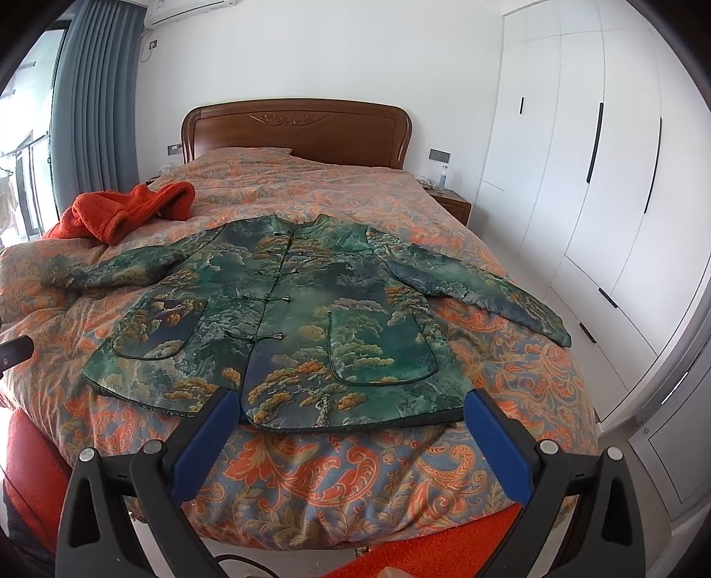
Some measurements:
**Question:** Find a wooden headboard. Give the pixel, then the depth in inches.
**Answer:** column 293, row 129, 67 in

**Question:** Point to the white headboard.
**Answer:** not in frame

